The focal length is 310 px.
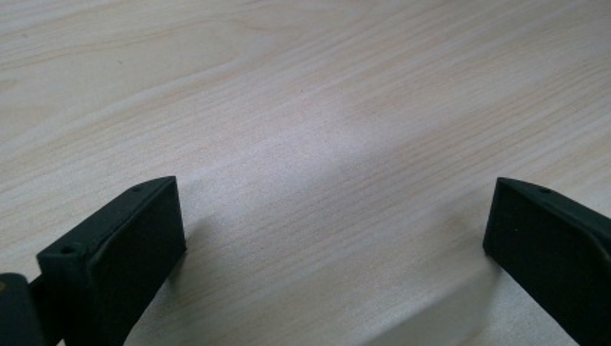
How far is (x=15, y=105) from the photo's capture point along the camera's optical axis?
10.4 centimetres

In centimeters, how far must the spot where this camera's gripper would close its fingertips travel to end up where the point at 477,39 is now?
8.3

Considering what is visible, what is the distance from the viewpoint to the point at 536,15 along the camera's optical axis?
0.13m

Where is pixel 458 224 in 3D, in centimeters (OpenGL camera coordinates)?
(4.4, -1.5, -9.0)

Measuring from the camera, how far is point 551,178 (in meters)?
0.10

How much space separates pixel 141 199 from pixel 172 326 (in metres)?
0.03

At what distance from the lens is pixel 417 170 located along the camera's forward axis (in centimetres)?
9.7

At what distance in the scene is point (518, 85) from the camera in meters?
0.11

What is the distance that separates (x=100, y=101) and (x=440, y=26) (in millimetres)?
129

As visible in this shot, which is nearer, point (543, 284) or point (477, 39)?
point (543, 284)

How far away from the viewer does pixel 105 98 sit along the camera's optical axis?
106 mm

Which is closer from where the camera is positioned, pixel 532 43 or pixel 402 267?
pixel 402 267

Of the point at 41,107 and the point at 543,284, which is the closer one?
the point at 543,284

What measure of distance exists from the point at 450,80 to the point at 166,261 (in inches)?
4.24

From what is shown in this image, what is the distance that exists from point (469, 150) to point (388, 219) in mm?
37

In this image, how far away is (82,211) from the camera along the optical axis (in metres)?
0.09

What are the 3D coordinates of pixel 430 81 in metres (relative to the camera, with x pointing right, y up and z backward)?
(0.045, 0.033, -0.112)

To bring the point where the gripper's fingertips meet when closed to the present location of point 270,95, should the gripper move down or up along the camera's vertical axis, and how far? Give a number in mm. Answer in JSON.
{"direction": "up", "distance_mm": 34}

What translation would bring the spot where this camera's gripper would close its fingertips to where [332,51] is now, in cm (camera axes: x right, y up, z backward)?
(0.0, 5.3, -0.3)

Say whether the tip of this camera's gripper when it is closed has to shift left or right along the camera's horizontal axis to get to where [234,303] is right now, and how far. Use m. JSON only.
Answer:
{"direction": "left", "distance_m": 0.028}

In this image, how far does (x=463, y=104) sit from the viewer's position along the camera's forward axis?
0.11m

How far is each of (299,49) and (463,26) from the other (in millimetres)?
67

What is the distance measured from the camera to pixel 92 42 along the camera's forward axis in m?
0.12

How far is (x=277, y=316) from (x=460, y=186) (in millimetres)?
65

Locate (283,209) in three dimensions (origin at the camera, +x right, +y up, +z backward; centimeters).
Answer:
(-0.7, -1.1, -9.1)
